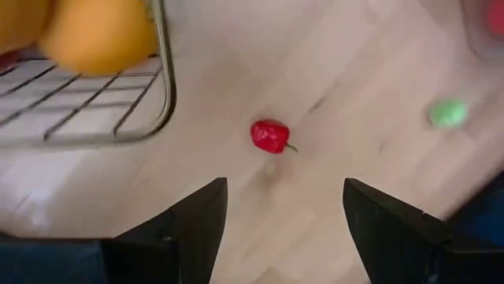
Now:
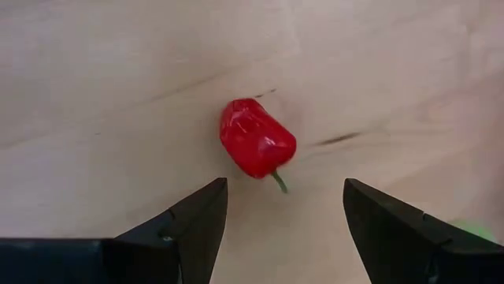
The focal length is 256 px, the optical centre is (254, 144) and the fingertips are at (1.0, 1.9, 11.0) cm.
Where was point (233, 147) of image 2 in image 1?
[258, 143]
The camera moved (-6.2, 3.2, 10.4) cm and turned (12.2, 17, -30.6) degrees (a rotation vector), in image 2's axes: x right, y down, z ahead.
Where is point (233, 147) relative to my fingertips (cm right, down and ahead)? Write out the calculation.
Match in image 1: (258, 143)
Lens distortion: small
Corrected for the turn = (258, 143) rotated by (-12.2, -17, 30.6) degrees = (168, 179)
Parallax in x = 168 − 233 = -65 px
Pixels from centre = 168 − 254 = -86 px
Depth = (focal length × move right − pixels from centre × move ahead) / parallax = (256 × (-6.2) − (-86) × 10.4) / (-65) = (-1587.2 − (-894.4)) / (-65) = -692.8 / (-65) = 10.7 cm
Right of the camera = (x − centre x) × depth / focal length = (233 − 254) × 10.7 / 256 = -0.9 cm
Down from the camera = (y − centre y) × depth / focal length = (147 − 144) × 10.7 / 256 = 0.1 cm
Offset = (right, down, depth) − fingertips = (-0.9, 0.1, 10.7) − (1.0, 1.9, 11.0) = (-1.9, -1.8, -0.3) cm
Between the fingers? maybe
